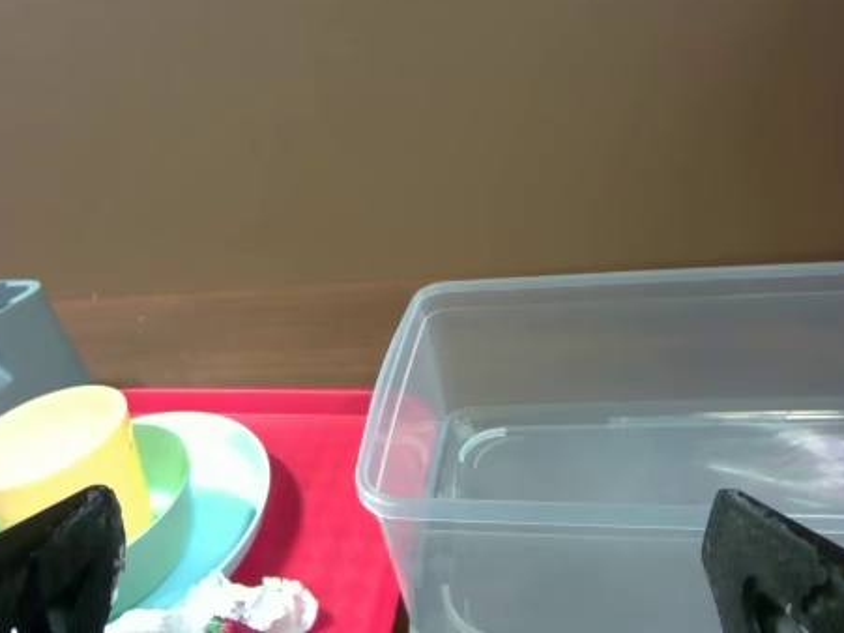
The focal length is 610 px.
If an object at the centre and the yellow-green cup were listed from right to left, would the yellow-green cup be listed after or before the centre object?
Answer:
After.
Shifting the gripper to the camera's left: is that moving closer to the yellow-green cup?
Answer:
Yes.
